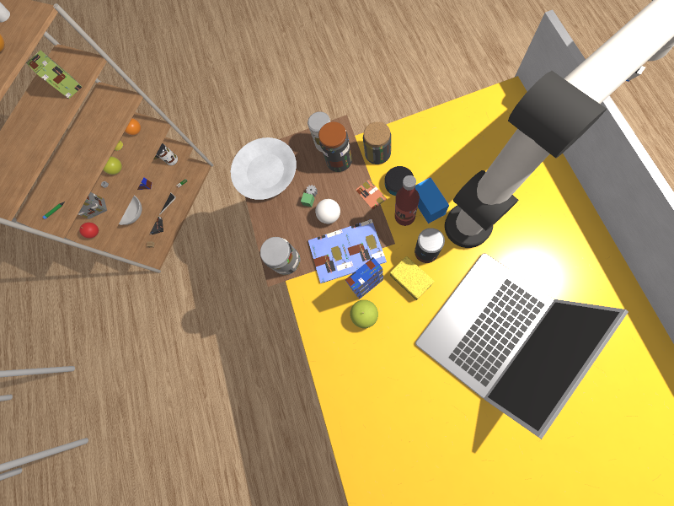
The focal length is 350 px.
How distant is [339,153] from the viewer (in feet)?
3.266

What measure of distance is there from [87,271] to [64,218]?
77.8 cm

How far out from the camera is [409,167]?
1.073 metres

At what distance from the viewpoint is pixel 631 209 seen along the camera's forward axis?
84.6 cm

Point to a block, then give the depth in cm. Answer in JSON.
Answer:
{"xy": [430, 201], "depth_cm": 96.1}

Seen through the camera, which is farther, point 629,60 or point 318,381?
point 318,381

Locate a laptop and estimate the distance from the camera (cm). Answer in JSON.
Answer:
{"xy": [517, 342], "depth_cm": 89.8}

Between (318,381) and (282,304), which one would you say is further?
(282,304)

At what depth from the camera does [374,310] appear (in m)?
0.923

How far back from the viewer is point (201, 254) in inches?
77.41

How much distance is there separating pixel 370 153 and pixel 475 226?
36.8cm

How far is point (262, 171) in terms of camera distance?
3.727 ft

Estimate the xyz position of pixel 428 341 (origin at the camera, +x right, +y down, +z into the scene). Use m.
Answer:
(0.241, 0.234, 0.928)

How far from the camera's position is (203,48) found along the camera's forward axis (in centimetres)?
234.1

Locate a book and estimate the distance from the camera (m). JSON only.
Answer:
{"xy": [345, 250], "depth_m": 1.025}

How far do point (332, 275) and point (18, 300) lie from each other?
7.004ft

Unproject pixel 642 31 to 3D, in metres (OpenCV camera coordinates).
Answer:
(0.507, -0.367, 0.585)

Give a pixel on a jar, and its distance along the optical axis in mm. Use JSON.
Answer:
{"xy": [377, 142], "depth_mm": 984}

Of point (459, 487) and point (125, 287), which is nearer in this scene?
point (459, 487)

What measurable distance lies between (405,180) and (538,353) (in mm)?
513

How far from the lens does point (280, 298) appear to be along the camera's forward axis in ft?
6.037
